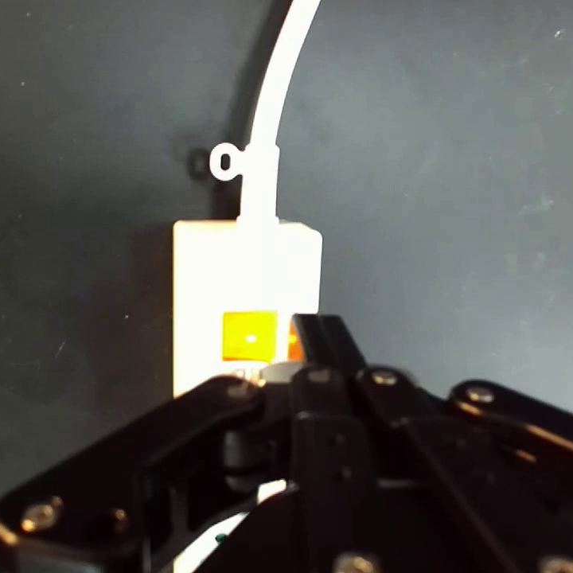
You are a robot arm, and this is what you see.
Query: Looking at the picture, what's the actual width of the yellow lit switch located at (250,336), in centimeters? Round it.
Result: 2 centimeters
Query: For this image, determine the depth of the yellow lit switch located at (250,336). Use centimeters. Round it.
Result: 21 centimeters
